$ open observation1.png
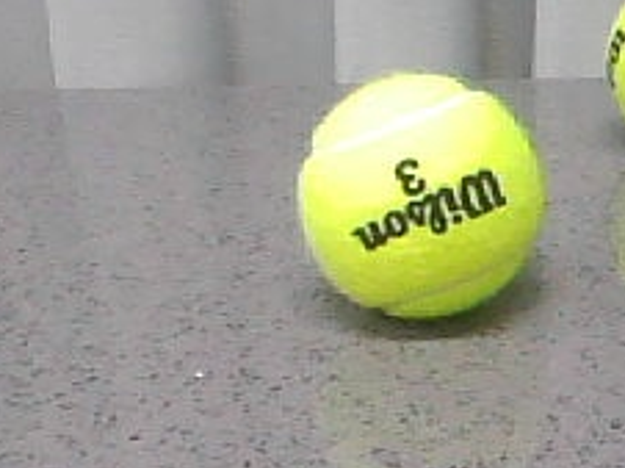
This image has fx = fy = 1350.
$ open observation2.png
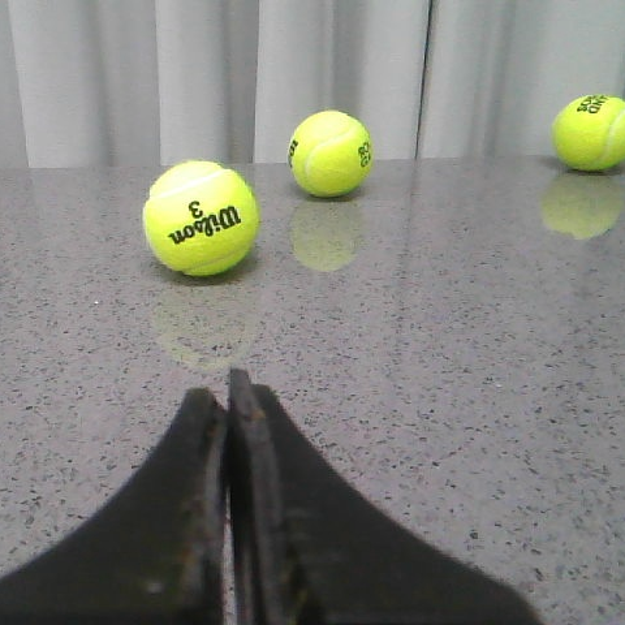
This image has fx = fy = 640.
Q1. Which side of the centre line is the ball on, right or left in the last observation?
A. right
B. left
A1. B. left

